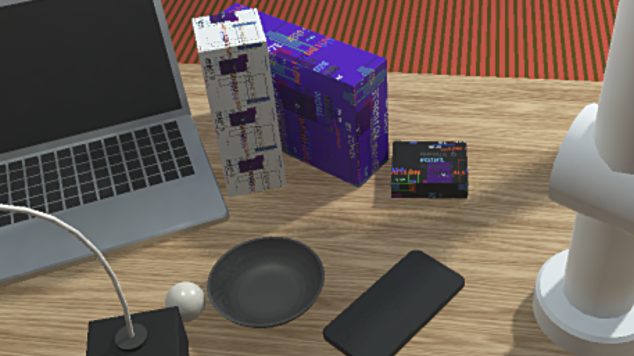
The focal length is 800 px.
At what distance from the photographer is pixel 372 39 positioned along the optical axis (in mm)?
2365

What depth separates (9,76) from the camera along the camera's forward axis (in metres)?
0.994

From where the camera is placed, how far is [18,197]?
963mm

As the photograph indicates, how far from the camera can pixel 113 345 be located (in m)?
0.735

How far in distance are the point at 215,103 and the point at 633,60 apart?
0.449m

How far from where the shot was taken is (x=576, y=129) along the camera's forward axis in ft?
2.121

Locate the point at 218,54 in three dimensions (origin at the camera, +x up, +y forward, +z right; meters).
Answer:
(0.125, 0.824, -0.098)

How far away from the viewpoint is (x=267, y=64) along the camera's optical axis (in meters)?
0.843

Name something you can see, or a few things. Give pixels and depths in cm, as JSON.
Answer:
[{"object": "box", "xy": [429, 169], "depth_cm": 92.5}, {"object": "phone", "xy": [393, 310], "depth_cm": 79.9}, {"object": "ball", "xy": [186, 299], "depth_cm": 79.6}]

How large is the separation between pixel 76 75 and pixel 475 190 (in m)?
0.505

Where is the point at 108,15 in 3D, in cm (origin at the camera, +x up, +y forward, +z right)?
(19.8, 100.5, -25.2)

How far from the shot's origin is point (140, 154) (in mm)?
1005

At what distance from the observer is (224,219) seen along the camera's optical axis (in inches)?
36.14
